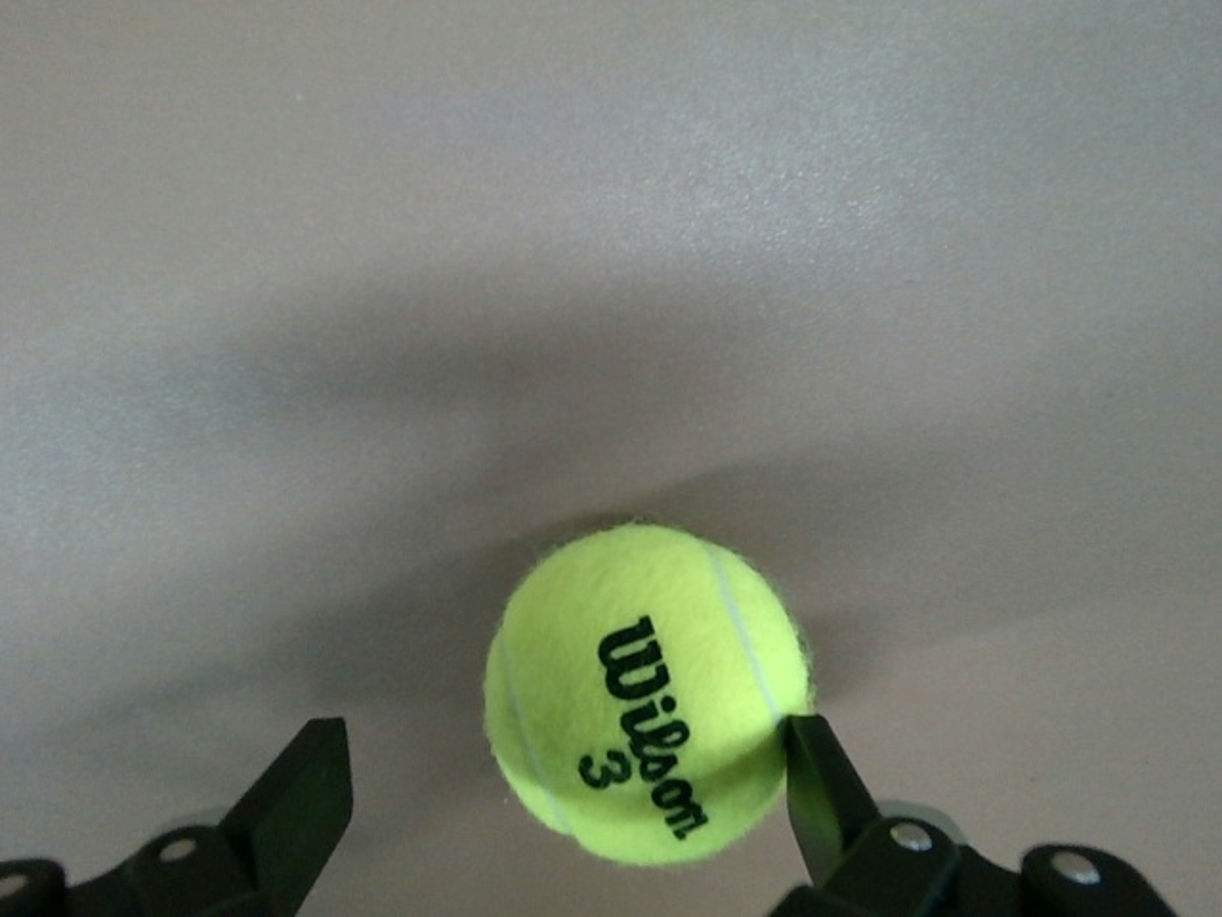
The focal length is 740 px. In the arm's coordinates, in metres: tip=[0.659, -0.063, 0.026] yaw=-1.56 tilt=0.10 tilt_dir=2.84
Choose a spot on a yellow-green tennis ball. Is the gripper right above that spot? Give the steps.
Yellow-green tennis ball: at (646, 673)
Where the gripper would land: (566, 730)
Gap right in the picture ≈ 0.017 m
Gap up in the picture ≈ 0.025 m
Picture right, in the arm's axes = (cos(yaw), sin(yaw)) = (cos(-1.56), sin(-1.56)) = (0.011, -1.000)
Picture up, in the arm's axes = (-sin(yaw), cos(yaw)) = (1.000, 0.011)
Move = gap right × picture right + gap up × picture up = 0.017 × (0.011, -1.000) + 0.025 × (1.000, 0.011) = (0.025, -0.017) m
New position = tip + move = (0.659, -0.063) + (0.025, -0.017) = (0.684, -0.080) m
Length of the move = √(0.025² + (-0.017)²) = 0.030 m
Lined up (within 0.02 m)? 0.030 ≥ 0.02, so no
